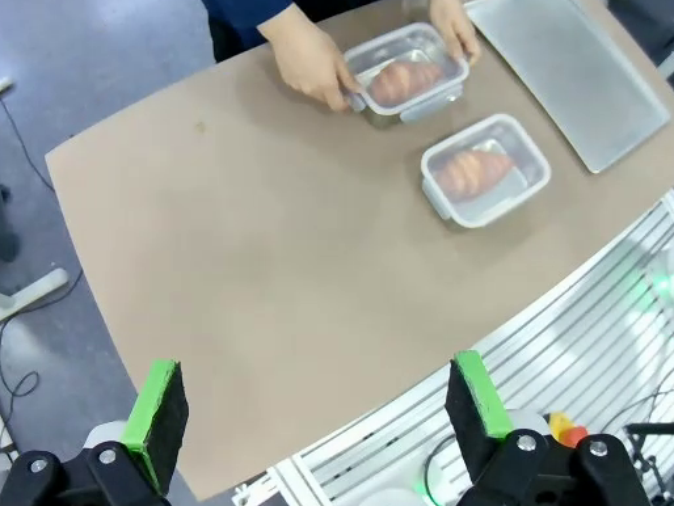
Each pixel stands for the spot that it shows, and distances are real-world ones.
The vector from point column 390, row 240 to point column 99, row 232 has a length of 435 mm.
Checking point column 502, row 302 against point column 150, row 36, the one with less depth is point column 502, row 302.
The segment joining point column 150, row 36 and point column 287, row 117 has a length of 1470 mm.
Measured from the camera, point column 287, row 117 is 725 mm away.
